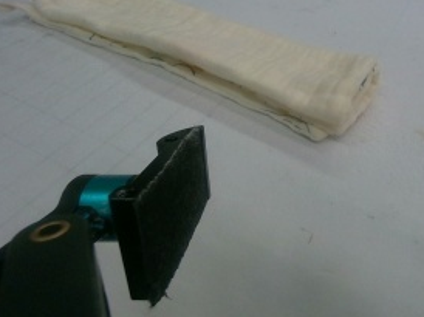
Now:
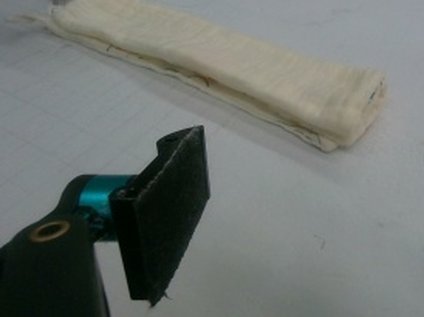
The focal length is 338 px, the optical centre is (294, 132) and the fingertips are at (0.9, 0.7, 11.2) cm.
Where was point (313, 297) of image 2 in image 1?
[301, 294]
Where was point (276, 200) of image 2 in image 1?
[263, 192]
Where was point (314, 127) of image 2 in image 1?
[303, 116]
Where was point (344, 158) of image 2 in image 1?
[334, 148]
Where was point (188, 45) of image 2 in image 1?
[173, 32]
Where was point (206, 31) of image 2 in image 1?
[193, 18]
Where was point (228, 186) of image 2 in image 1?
[213, 178]
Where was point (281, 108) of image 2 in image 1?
[268, 96]
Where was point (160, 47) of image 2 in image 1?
[144, 34]
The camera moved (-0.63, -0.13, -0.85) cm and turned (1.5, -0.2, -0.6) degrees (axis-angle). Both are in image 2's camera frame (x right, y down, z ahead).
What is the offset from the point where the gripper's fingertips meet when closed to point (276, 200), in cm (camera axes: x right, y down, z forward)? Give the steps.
Match in image 1: (263, 192)
Lens distortion: small
With the camera's turn undone = (263, 192) rotated by (-1.5, 0.2, 0.6) degrees = (263, 201)
Shift in x = 263 - 276 = -13 px
Pixels from centre = 263 - 294 = -31 px
Depth = (focal length * move right - pixels from centre * move ahead) / shift = (338 * (-0.63) - (-31) * (-0.85)) / (-13) = (-212.94 - 26.35) / (-13) = -239.29 / (-13) = 18.4 cm
Right of the camera = (x - centre x) * depth / focal length = (276 - 294) * 18.4 / 338 = -1.0 cm
Down from the camera = (y - centre y) * depth / focal length = (200 - 132) * 18.4 / 338 = 3.7 cm
From the fingertips = (right, down, depth) - fingertips = (-1.0, 3.7, 18.4) - (0.9, 0.7, 11.2) = (-1.9, 3.0, 7.2) cm
Would the fingertips close on that exact spot? no
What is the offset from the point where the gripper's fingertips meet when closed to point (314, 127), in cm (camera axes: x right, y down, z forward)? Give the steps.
Match in image 1: (303, 116)
Lens distortion: small
With the camera's turn undone = (303, 116) rotated by (-1.5, 0.2, 0.6) degrees = (304, 125)
Shift in x = 304 - 314 = -10 px
Pixels from centre = 304 - 294 = 10 px
Depth = (focal length * move right - pixels from centre * move ahead) / shift = (338 * (-0.63) - 10 * (-0.85)) / (-10) = (-212.94 - (-8.5)) / (-10) = -204.44 / (-10) = 20.4 cm
Right of the camera = (x - centre x) * depth / focal length = (314 - 294) * 20.4 / 338 = 1.2 cm
Down from the camera = (y - centre y) * depth / focal length = (127 - 132) * 20.4 / 338 = -0.3 cm
From the fingertips = (right, down, depth) - fingertips = (1.2, -0.3, 20.4) - (0.9, 0.7, 11.2) = (0.3, -1.0, 9.2) cm
Would the fingertips close on that exact spot? no
